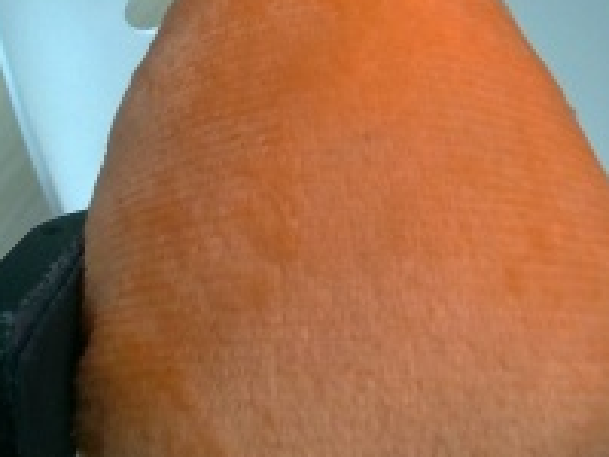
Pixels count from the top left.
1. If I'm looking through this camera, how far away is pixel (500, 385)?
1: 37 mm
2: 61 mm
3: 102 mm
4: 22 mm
2: 61 mm
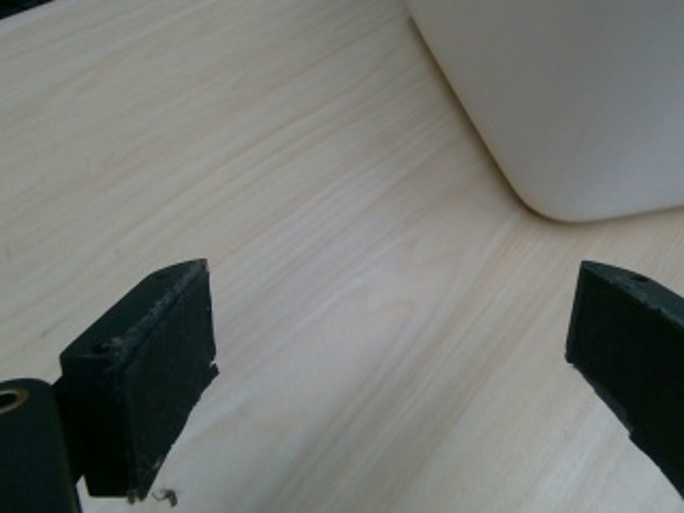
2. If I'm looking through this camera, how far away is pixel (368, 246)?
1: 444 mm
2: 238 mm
2: 238 mm
